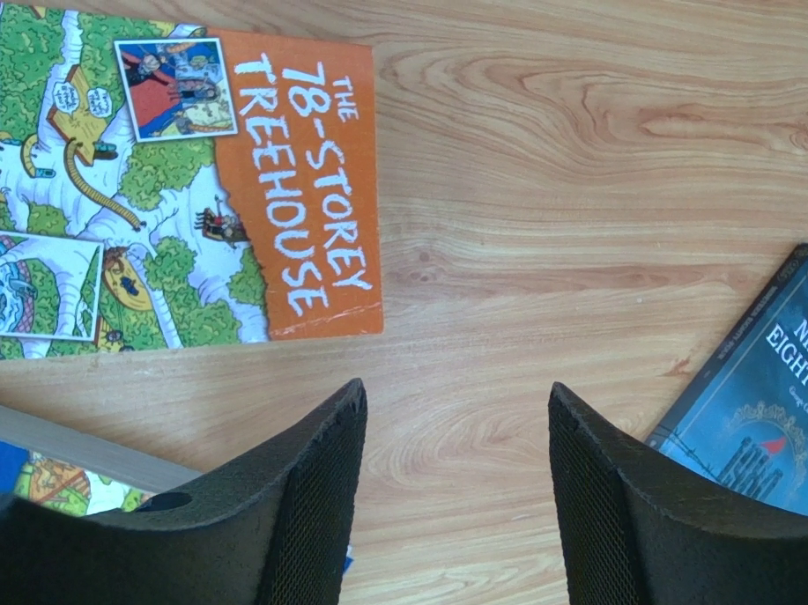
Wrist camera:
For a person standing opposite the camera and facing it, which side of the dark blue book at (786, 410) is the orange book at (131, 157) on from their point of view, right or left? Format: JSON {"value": "right"}
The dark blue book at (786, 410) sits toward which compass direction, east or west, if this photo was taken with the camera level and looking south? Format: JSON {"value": "west"}
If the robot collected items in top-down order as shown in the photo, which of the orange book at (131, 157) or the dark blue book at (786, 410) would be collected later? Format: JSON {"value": "the dark blue book"}
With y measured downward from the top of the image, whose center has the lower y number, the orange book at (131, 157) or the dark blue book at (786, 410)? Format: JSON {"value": "the orange book"}
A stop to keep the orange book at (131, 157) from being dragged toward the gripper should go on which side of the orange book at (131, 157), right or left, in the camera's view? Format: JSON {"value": "right"}
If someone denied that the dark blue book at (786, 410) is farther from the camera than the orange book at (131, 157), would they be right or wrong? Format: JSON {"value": "wrong"}
